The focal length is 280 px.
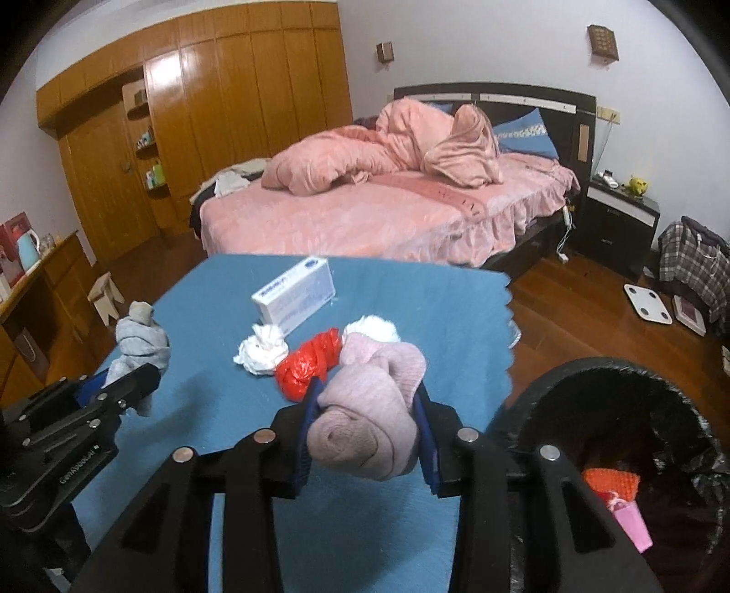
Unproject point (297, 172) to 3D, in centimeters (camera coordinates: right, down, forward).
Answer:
(-24.5, -50.2, 90.6)

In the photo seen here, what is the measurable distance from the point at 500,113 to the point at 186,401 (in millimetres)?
2344

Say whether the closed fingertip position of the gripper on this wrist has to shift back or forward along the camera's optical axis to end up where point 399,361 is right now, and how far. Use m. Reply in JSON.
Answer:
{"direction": "back", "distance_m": 0.020}

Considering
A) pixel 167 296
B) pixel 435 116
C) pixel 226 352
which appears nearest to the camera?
pixel 226 352

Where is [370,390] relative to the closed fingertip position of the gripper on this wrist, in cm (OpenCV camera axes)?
(0.1, -1.0, -3.7)

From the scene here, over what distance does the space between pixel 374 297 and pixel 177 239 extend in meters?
2.94

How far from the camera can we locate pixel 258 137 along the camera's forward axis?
245.1 cm

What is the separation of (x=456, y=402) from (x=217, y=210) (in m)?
1.20

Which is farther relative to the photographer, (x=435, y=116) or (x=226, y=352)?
(x=435, y=116)

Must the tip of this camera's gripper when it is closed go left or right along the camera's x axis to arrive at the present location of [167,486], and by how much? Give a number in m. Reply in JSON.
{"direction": "left", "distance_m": 0.055}

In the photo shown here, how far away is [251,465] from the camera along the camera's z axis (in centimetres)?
6.4

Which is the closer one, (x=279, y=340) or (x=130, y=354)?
(x=130, y=354)

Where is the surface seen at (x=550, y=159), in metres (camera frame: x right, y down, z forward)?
(1.140, -0.937, 1.258)

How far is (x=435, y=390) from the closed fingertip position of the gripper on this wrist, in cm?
13.9

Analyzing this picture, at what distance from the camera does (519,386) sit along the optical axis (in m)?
0.77

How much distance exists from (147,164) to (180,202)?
65.3 cm

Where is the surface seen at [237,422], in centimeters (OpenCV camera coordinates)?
(-12.5, 10.8, 23.8)

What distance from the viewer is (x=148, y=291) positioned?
1.64 meters

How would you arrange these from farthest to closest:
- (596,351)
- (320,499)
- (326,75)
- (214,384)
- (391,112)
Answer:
(326,75) > (391,112) > (596,351) > (214,384) > (320,499)

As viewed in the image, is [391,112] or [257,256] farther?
[391,112]

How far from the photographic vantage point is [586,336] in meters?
0.86

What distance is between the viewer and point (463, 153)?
852 mm

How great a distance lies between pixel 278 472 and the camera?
6.6 cm

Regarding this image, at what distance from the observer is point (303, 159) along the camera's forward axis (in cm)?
88.6

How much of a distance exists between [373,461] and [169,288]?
6.813 feet

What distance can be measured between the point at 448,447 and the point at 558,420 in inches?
9.53

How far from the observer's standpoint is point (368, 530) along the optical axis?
15.6 centimetres
